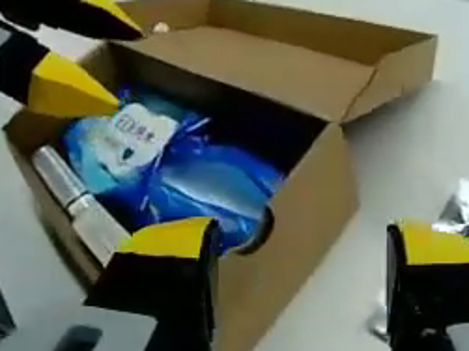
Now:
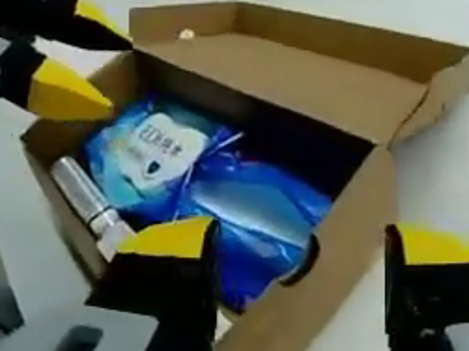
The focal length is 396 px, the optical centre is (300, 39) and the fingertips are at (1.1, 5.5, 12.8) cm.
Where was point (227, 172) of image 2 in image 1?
[194, 155]
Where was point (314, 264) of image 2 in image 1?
[270, 235]
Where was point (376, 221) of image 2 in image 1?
[334, 198]
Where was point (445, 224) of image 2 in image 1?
[413, 207]
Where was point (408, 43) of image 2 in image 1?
[370, 31]
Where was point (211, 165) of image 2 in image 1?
[180, 148]
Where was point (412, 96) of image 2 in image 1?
[362, 76]
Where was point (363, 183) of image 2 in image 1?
[317, 160]
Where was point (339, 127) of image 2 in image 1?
[297, 109]
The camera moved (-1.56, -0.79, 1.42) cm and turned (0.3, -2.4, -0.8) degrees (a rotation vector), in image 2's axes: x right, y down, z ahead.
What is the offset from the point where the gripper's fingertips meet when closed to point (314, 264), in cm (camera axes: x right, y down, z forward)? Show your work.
Match in image 1: (270, 235)
Lens distortion: too large to triangulate
Estimated depth ≈ 16.6 cm
Right of the camera ≈ 0.7 cm
Down from the camera ≈ 10.7 cm
From the fingertips = (right, down, depth) − fingertips = (0.7, 10.7, 16.6) − (1.1, 5.5, 12.8) = (-0.4, 5.2, 3.8) cm
If I closed now, would that point be between the fingertips? no
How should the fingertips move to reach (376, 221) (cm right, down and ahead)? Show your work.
Match in image 1: (334, 198)
Lens distortion: too large to triangulate
Estimated depth ≈ 21.2 cm
Right of the camera ≈ 4.5 cm
Down from the camera ≈ 10.7 cm
From the fingertips = (right, down, depth) − fingertips = (4.5, 10.7, 21.2) − (1.1, 5.5, 12.8) = (3.4, 5.2, 8.4) cm
If I closed now, would that point be between the fingertips? no
